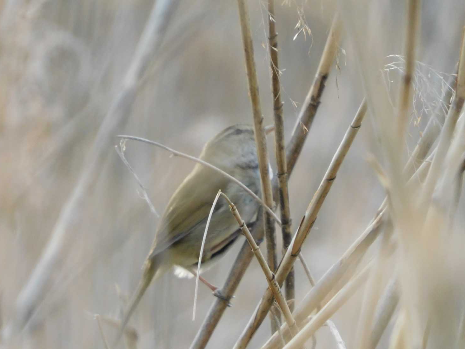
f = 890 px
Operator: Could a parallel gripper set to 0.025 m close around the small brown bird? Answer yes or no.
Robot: No.
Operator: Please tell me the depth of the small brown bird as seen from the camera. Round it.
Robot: Approx. 0.51 m.
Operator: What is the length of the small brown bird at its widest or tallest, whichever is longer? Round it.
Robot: Approx. 0.13 m.
